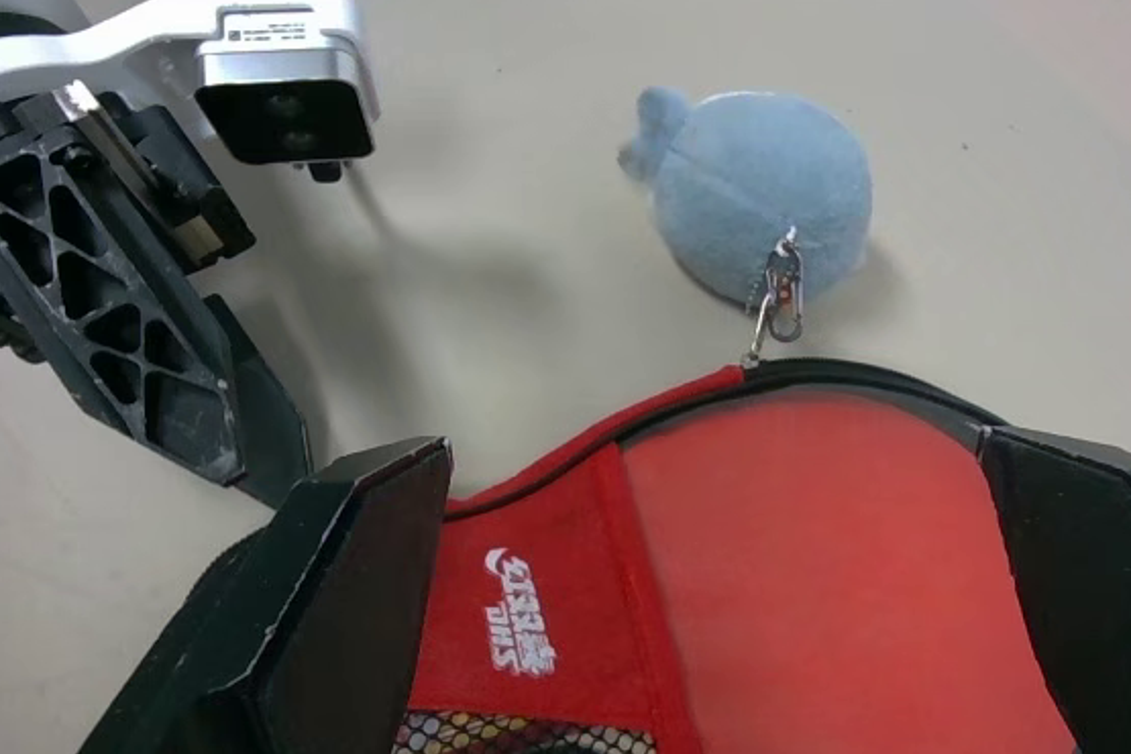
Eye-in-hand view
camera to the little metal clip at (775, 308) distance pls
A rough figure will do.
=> 26 cm.
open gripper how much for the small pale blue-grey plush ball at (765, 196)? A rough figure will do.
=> 7 cm.
